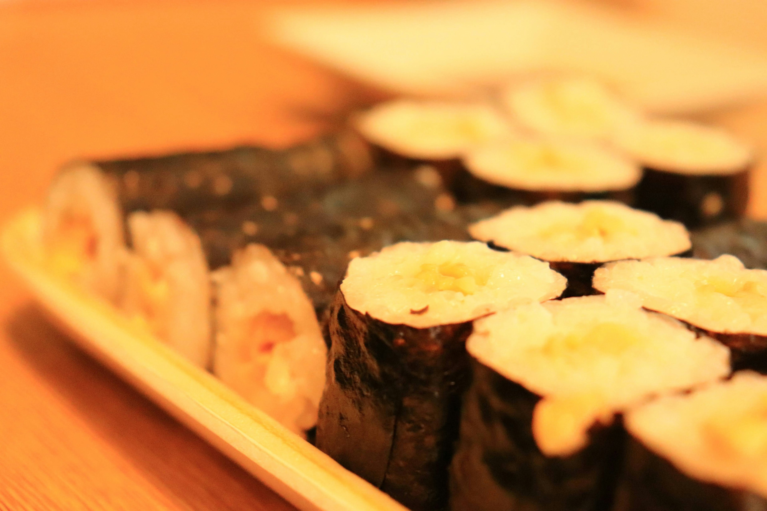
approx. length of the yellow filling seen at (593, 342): 0.4 inches
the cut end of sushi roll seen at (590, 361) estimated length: 1.1 inches
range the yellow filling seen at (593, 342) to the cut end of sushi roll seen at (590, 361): 0.1 inches
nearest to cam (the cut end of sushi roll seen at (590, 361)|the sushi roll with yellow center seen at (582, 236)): the cut end of sushi roll
